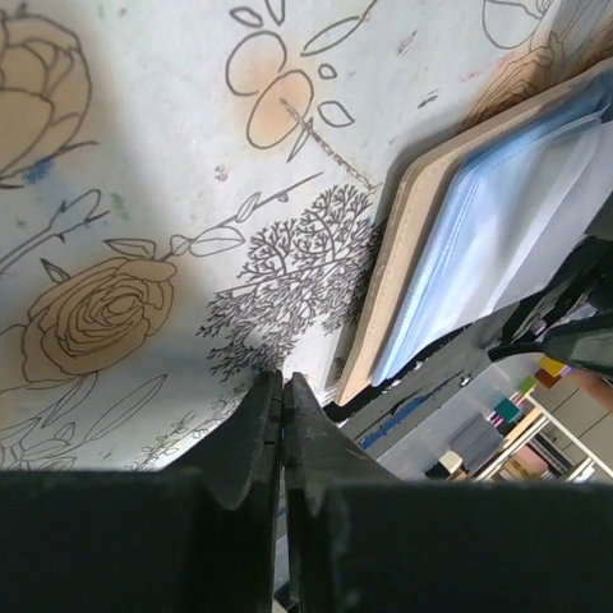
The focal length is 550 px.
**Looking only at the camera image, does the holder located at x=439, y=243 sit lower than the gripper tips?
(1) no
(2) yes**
(1)

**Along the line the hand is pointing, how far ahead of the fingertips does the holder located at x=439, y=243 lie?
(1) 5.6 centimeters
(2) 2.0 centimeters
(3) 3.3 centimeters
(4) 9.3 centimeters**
(2)

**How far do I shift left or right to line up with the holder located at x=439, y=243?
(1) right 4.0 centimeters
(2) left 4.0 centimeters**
(1)

